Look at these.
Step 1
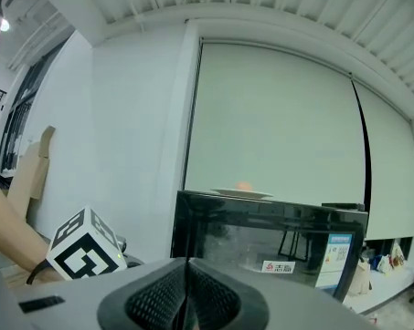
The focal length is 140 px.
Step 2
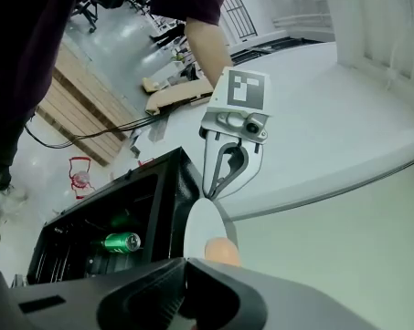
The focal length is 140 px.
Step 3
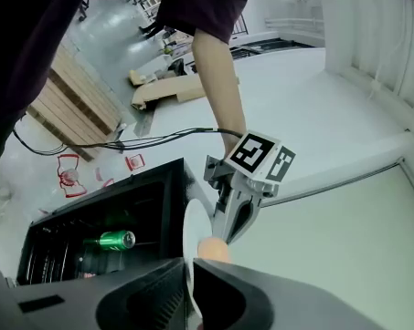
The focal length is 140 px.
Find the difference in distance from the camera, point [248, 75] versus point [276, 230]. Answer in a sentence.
It's 93.8cm farther away.
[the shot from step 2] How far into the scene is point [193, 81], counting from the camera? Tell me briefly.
Close to 195.4cm.
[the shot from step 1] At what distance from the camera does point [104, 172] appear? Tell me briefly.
Close to 79.9cm.
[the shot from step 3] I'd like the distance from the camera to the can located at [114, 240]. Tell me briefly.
Estimated at 32.5cm.
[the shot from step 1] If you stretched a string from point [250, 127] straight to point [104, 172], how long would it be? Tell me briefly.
roughly 109.3cm
